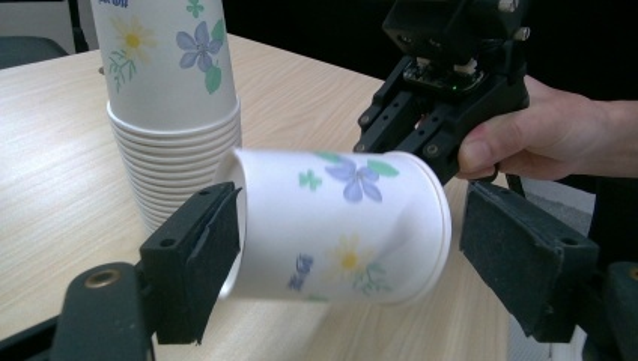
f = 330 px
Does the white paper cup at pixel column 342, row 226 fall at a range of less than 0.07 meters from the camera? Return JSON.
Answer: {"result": false}
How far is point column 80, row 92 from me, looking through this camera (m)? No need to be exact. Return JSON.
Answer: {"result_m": 0.38}
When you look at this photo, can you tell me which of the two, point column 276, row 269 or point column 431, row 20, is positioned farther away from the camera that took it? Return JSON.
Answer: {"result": "point column 431, row 20"}
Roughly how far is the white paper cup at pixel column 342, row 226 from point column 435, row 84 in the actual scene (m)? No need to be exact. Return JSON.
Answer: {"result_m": 0.10}
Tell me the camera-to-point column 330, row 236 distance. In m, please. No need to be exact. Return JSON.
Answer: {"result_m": 0.12}
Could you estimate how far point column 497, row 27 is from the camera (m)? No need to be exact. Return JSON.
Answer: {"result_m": 0.15}
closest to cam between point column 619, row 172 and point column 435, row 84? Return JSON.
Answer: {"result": "point column 435, row 84"}
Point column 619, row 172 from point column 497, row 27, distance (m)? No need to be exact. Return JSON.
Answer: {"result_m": 0.16}
